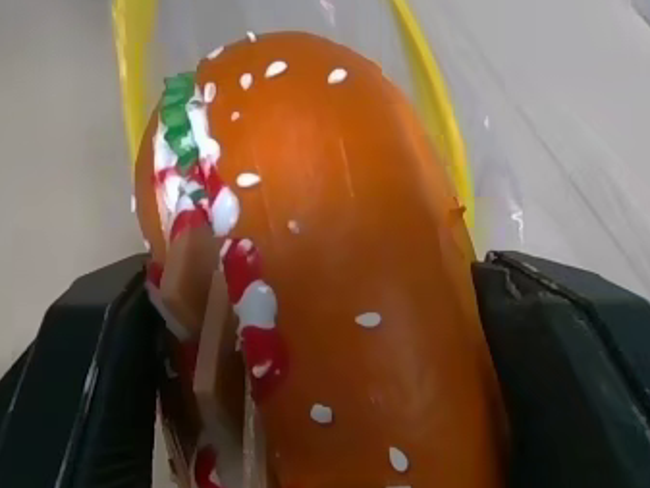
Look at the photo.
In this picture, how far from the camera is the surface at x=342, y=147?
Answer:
2.9 inches.
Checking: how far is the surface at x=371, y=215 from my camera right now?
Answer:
2.9 inches.
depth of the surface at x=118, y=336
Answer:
2.9 inches.
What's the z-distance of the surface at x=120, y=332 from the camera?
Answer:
2.9 inches.
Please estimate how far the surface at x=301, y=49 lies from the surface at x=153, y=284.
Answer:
1.2 inches.
